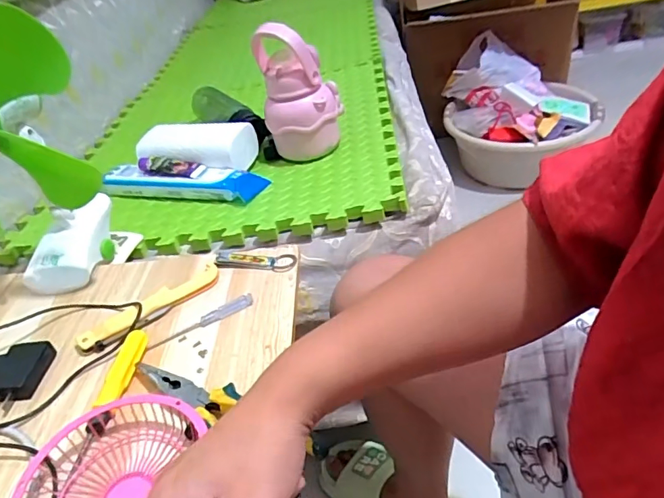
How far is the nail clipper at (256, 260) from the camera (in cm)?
54.6
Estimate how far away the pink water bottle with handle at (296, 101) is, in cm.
76.2
